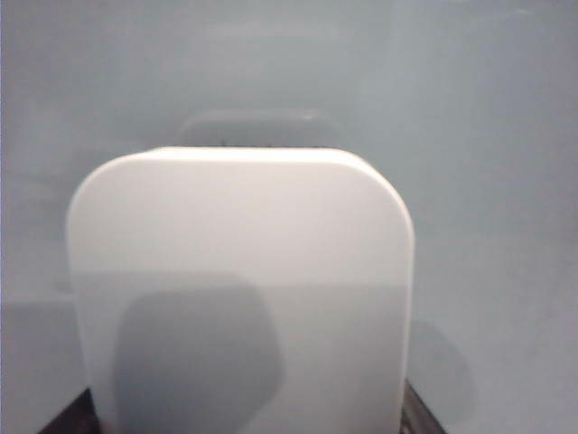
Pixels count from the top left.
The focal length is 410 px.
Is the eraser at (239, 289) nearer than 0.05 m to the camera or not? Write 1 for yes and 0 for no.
0

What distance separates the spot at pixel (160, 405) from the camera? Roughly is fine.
Estimated at 8 cm.

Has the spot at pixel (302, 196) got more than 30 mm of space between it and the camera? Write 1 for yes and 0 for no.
1

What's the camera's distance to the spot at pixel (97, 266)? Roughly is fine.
8 cm from the camera.

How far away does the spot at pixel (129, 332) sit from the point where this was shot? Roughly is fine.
It's 8 cm away.

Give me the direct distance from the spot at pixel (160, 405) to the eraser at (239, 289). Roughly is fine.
Close to 3 cm.

